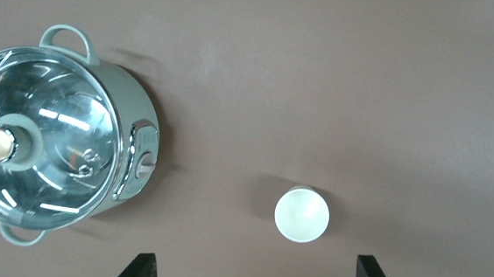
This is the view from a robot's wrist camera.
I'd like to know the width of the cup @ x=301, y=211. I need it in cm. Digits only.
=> 7.7
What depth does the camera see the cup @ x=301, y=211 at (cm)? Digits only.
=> 48.7
